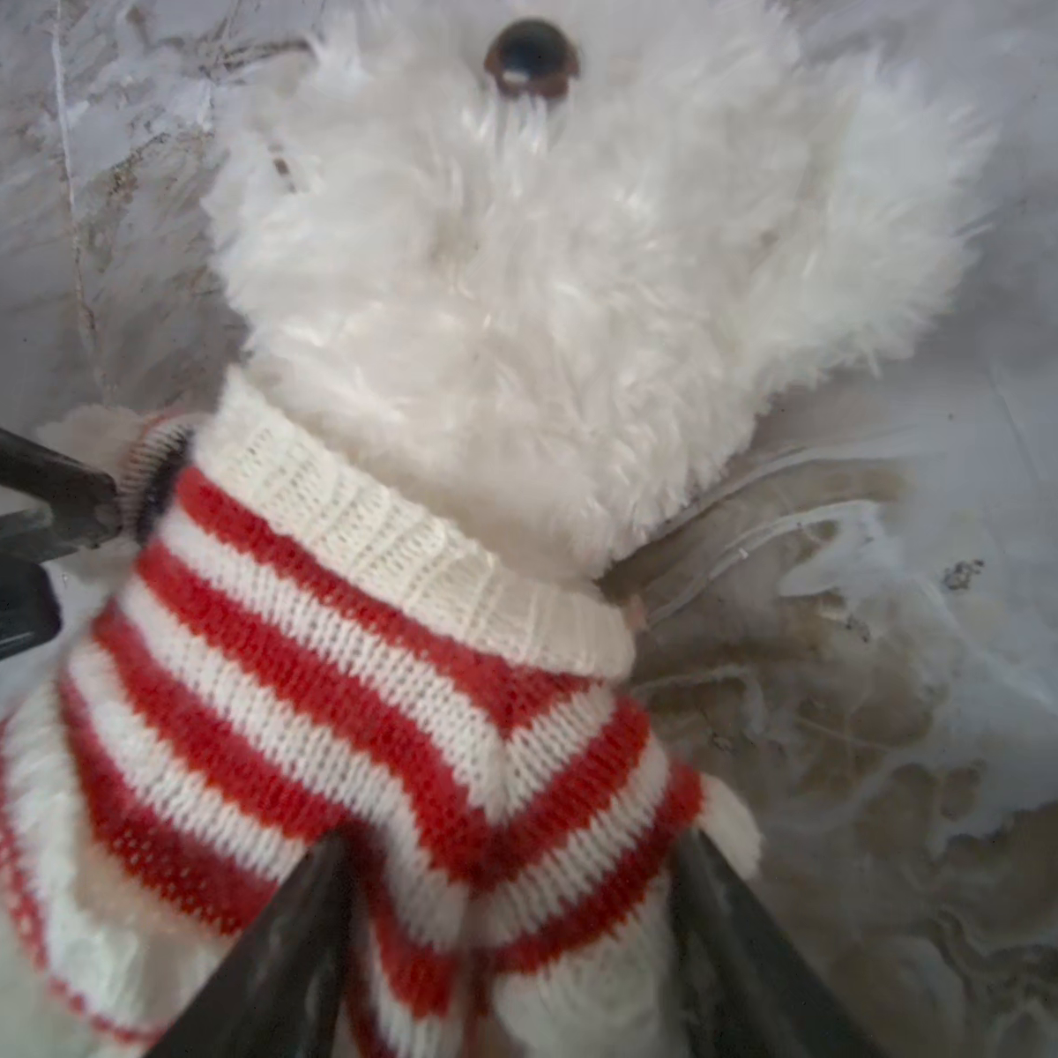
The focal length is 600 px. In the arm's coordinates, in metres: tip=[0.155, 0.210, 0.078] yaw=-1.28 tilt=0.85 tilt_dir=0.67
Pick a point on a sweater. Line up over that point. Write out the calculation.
Sweater: pixel (321, 670)
Spot straight below the gripper: (503, 862)
Error right in the image ≈ -0.024 m
Error up in the image ≈ 0.027 m
Image right, in the arm's axes = (cos(yaw), sin(yaw)) = (cos(-1.28), sin(-1.28)) = (0.287, -0.958)
Image up, in the arm's axes = (-sin(yaw), cos(yaw)) = (0.958, 0.287)
Move = error right × image right + error up × image up = -0.024 × (0.287, -0.958) + 0.027 × (0.958, 0.287) = (0.019, 0.031) m
Goal = tip + move = (0.155, 0.210) + (0.019, 0.031) = (0.174, 0.241) m
Distance to move = √(0.019² + 0.031²) = 0.036 m
Lined up to begin with (within 0.02 m)? 0.036 ≥ 0.02, so no
